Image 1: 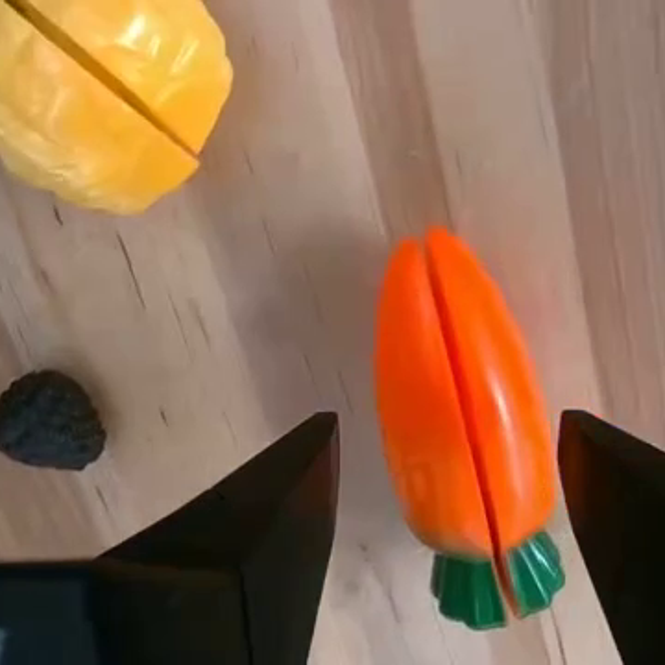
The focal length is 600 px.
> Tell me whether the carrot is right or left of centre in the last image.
Right.
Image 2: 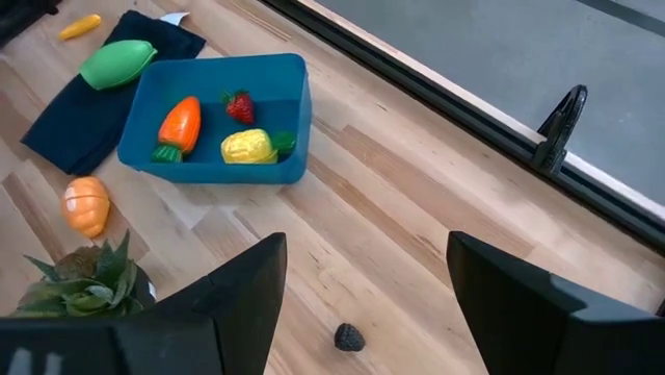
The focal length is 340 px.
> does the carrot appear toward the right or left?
Left.
